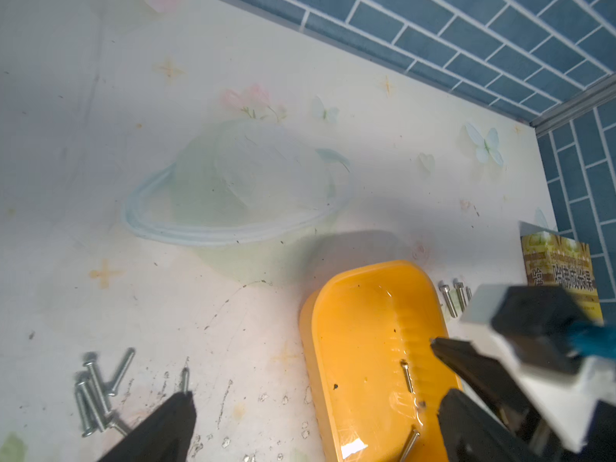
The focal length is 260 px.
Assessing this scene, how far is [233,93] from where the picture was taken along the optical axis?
13.09 inches

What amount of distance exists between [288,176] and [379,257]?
0.534 feet

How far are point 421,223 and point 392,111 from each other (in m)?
0.185

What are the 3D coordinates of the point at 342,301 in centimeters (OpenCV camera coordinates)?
(4.3, 8.3, 31.7)

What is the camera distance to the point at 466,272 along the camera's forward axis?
1.398ft

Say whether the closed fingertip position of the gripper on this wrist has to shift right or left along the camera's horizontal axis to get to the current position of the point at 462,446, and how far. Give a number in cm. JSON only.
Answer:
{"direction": "right", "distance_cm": 4.4}

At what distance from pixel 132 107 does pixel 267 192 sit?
15.7 cm

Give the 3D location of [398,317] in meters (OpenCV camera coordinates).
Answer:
(0.124, 0.112, 0.344)

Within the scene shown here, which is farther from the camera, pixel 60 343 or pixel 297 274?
pixel 297 274

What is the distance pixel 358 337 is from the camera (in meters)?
0.313

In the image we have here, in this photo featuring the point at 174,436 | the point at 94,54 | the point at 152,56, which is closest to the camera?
the point at 174,436

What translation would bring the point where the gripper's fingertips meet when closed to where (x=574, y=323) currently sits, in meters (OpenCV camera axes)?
(0.117, -0.018, 0.018)

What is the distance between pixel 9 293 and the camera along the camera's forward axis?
209 mm

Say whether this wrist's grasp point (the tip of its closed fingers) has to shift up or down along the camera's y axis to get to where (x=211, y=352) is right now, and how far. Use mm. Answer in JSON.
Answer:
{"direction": "down", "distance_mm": 56}

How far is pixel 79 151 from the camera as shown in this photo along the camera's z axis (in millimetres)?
253

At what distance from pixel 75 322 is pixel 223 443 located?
16.4 cm

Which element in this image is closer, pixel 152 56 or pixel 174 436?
pixel 174 436

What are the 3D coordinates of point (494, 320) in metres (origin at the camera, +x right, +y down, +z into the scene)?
(0.095, 0.043, 0.127)

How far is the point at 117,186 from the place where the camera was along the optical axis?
0.257 meters

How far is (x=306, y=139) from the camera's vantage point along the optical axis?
1.177 feet

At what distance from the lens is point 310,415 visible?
270 millimetres

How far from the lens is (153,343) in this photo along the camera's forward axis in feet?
0.771

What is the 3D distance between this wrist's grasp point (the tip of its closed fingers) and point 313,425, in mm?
227

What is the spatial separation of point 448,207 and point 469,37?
0.909 ft

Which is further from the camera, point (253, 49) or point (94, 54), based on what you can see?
point (253, 49)

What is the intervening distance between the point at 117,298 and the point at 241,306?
0.356 ft

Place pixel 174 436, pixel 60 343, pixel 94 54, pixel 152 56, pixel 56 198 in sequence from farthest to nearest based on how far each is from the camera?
pixel 152 56 → pixel 94 54 → pixel 56 198 → pixel 60 343 → pixel 174 436
